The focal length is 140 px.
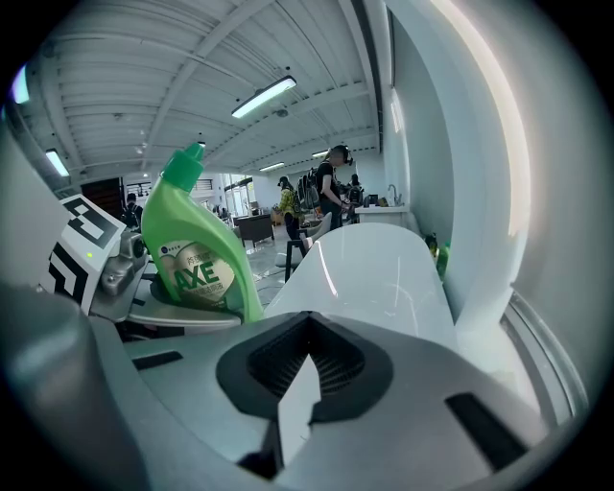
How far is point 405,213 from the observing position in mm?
1158

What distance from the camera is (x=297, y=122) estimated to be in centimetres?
276.4

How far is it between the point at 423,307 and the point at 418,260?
0.960ft

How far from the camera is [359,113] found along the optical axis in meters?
2.47

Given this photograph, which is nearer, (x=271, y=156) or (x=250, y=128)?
(x=250, y=128)

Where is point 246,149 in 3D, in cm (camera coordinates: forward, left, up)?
(369.1, 184.1, 279.6)

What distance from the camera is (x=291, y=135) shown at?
11.125ft

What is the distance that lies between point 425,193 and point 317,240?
114.9 centimetres

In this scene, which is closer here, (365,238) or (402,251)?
(402,251)

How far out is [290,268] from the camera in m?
1.10

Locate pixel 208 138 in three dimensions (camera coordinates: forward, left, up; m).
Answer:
(2.670, 2.420, 2.547)

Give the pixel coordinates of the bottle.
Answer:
[197,254]

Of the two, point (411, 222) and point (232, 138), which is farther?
point (232, 138)

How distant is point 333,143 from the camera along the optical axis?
12.249 feet

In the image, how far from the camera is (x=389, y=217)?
1.22 meters

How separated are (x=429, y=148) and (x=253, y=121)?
3.28 metres

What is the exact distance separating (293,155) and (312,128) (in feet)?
3.81

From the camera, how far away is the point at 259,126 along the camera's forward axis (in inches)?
101.64
